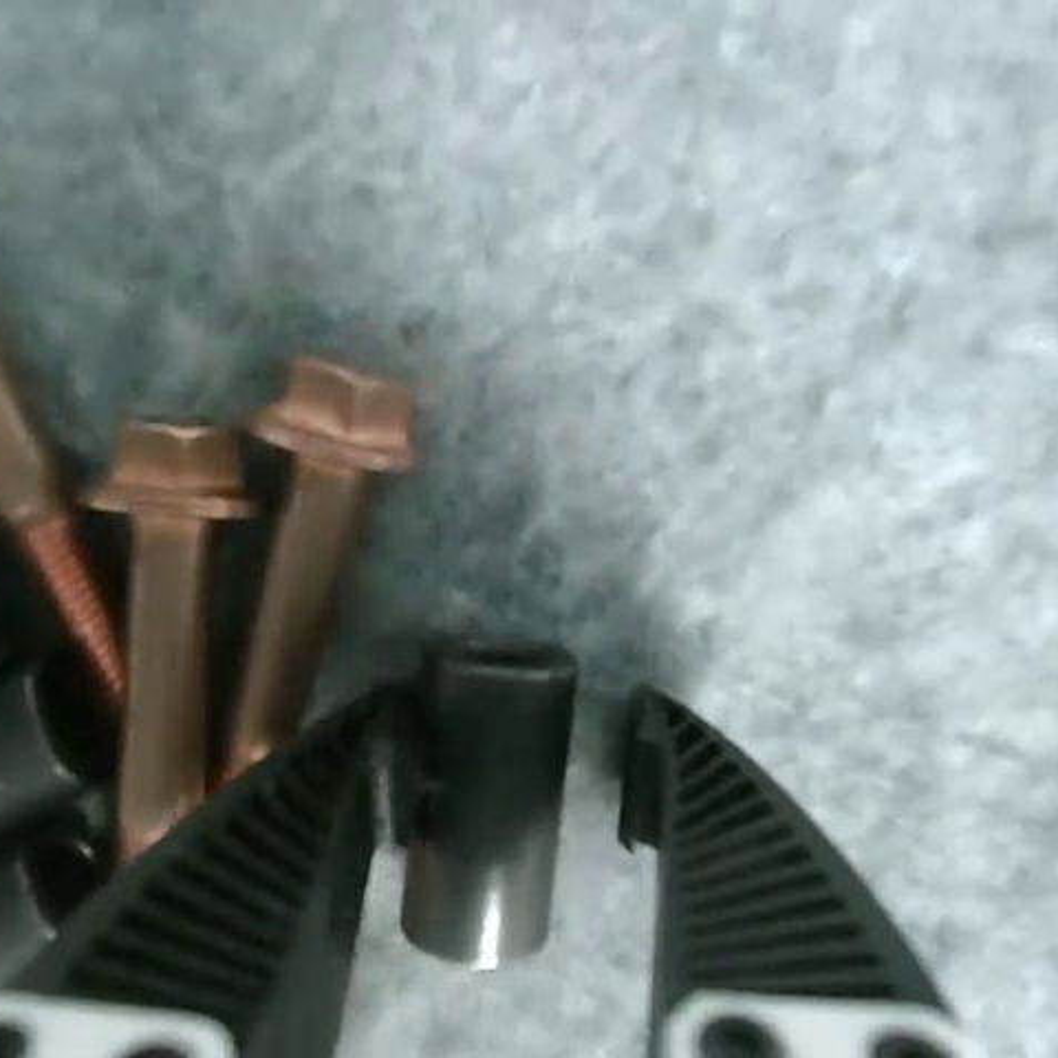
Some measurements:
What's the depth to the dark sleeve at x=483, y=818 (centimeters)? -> approximately 10.8cm
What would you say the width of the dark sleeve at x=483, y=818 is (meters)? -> approximately 0.015m
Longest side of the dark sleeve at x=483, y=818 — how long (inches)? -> approximately 1.4in
